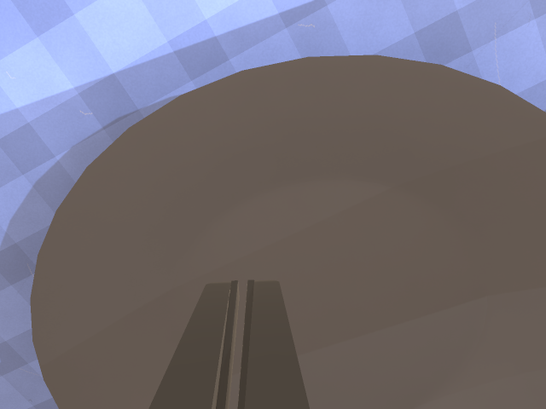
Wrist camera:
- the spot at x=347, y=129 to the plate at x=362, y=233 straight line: 5.0 cm
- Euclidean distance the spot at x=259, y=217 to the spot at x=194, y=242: 2.9 cm
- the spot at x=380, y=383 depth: 26.8 cm
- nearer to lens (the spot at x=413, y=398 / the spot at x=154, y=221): the spot at x=154, y=221
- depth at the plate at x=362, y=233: 23.0 cm
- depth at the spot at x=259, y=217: 22.5 cm
